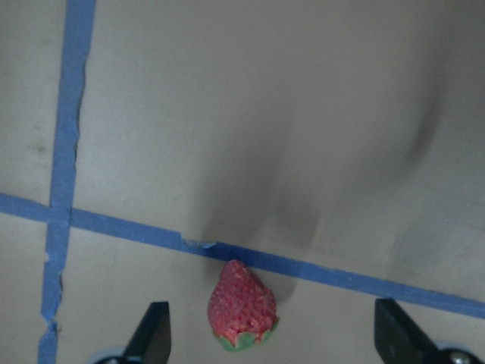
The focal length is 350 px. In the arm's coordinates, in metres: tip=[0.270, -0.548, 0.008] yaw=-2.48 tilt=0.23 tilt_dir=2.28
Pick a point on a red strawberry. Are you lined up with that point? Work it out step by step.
Red strawberry: pixel (241, 310)
Where the gripper would land: (270, 309)
Error right in the image: about -0.013 m
Error up in the image: about 0.010 m
Image right, in the arm's axes = (cos(yaw), sin(yaw)) = (cos(-2.48), sin(-2.48)) = (-0.789, -0.614)
Image up, in the arm's axes = (-sin(yaw), cos(yaw)) = (0.614, -0.789)
Move = error right * image right + error up * image up = -0.013 * (-0.789, -0.614) + 0.010 * (0.614, -0.789) = (0.016, 0.000) m
New position = tip + move = (0.270, -0.548) + (0.016, 0.000) = (0.286, -0.548) m
Distance to move = sqrt(0.016^2 + 0.000^2) = 0.016 m
Lined up (within 0.02 m)? 0.016 < 0.02, so yes
